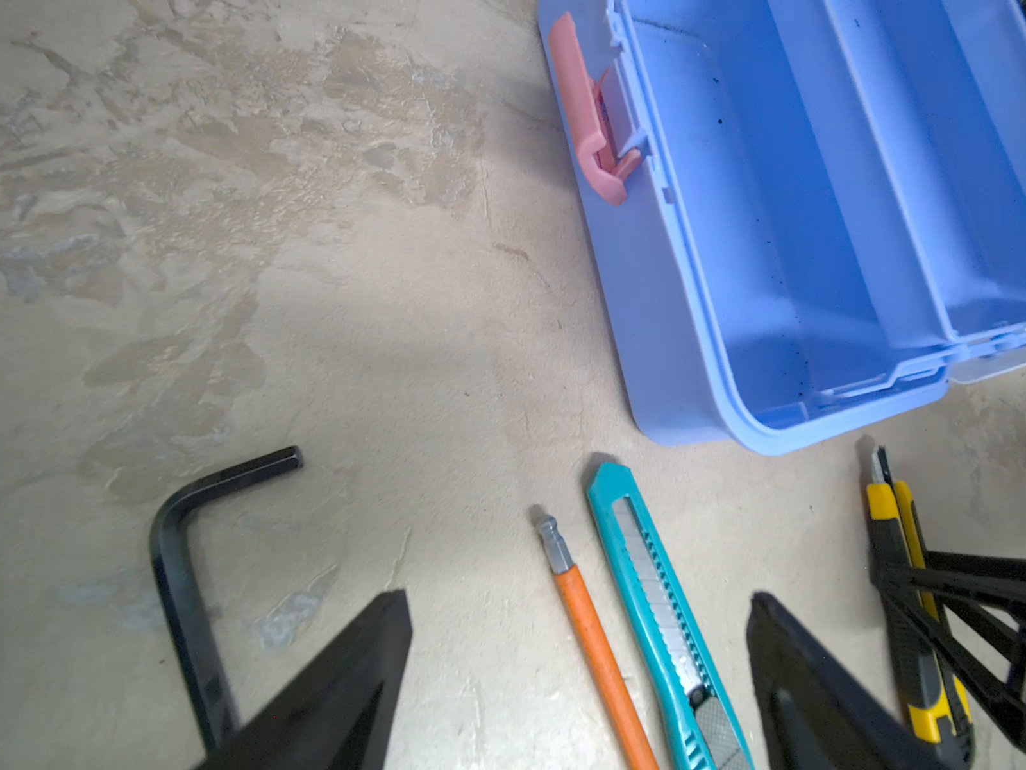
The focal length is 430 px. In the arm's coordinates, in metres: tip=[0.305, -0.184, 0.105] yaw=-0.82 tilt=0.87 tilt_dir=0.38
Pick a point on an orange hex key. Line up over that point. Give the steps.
Orange hex key: at (597, 646)
Going straight down, the gripper lands at: (481, 580)
Gap right in the picture ≈ 0.046 m
Gap up in the picture ≈ -0.024 m
Picture right, in the arm's axes = (cos(yaw), sin(yaw)) = (cos(-0.82), sin(-0.82)) = (0.682, -0.731)
Picture up, in the arm's axes = (-sin(yaw), cos(yaw)) = (0.731, 0.682)
Move = gap right · picture right + gap up · picture up = 0.046 · (0.682, -0.731) + (-0.024) · (0.731, 0.682) = (0.014, -0.050) m
Goal = tip + move = (0.305, -0.184) + (0.014, -0.050) = (0.319, -0.234) m
Length of the move = √(0.014² + (-0.050)²) = 0.052 m
Lined up to begin with (within 0.02 m)? 0.052 ≥ 0.02, so no
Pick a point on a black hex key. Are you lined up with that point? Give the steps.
Black hex key: at (177, 553)
Going straight down, the gripper lands at: (481, 580)
Gap right in the picture ≈ -0.098 m
Gap up in the picture ≈ 0.012 m
Picture right, in the arm's axes = (cos(yaw), sin(yaw)) = (cos(-0.82), sin(-0.82)) = (0.682, -0.731)
Picture up, in the arm's axes = (-sin(yaw), cos(yaw)) = (0.731, 0.682)
Move = gap right · picture right + gap up · picture up = -0.098 · (0.682, -0.731) + 0.012 · (0.731, 0.682) = (-0.058, 0.080) m
Goal = tip + move = (0.305, -0.184) + (-0.058, 0.080) = (0.247, -0.104) m
Length of the move = √((-0.058)² + 0.080²) = 0.099 m
Lined up (within 0.02 m)? 0.099 ≥ 0.02, so no
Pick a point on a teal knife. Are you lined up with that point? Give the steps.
Teal knife: at (655, 601)
Going straight down, the gripper lands at: (481, 580)
Gap right in the picture ≈ 0.075 m
Gap up in the picture ≈ -0.010 m
Picture right, in the arm's axes = (cos(yaw), sin(yaw)) = (cos(-0.82), sin(-0.82)) = (0.682, -0.731)
Picture up, in the arm's axes = (-sin(yaw), cos(yaw)) = (0.731, 0.682)
Move = gap right · picture right + gap up · picture up = 0.075 · (0.682, -0.731) + (-0.010) · (0.731, 0.682) = (0.044, -0.062) m
Goal = tip + move = (0.305, -0.184) + (0.044, -0.062) = (0.349, -0.246) m
Length of the move = √(0.044² + (-0.062)²) = 0.076 m
Lined up (within 0.02 m)? 0.076 ≥ 0.02, so no
